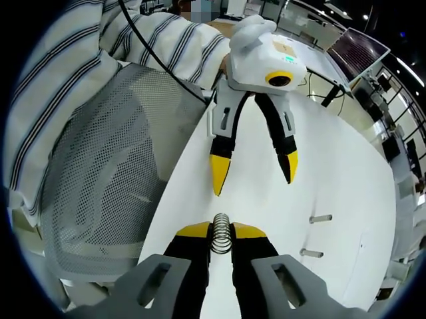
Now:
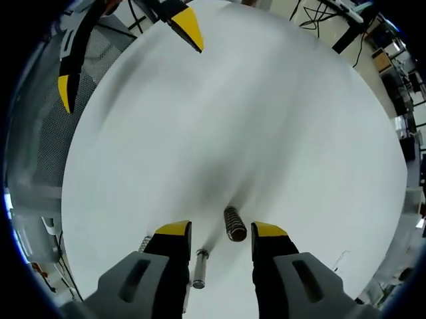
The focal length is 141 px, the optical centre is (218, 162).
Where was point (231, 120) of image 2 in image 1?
[302, 177]
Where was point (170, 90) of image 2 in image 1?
[269, 162]
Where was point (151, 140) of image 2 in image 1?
[269, 194]
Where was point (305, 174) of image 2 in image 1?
[332, 195]
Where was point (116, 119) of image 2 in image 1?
[235, 182]
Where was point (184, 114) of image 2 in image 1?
[283, 177]
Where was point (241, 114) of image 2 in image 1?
[305, 173]
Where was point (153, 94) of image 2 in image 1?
[260, 164]
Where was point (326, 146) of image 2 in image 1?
[337, 179]
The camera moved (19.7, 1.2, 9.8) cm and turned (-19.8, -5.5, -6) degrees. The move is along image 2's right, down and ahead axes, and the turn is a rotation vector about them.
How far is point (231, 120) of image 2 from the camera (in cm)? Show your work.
Match in image 1: (302, 177)
Lens distortion: too large to triangulate
Estimated depth ≈ 15.4 cm
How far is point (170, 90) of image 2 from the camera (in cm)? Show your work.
Match in image 1: (269, 162)
Lens distortion: too large to triangulate
Estimated depth ≈ 15.4 cm
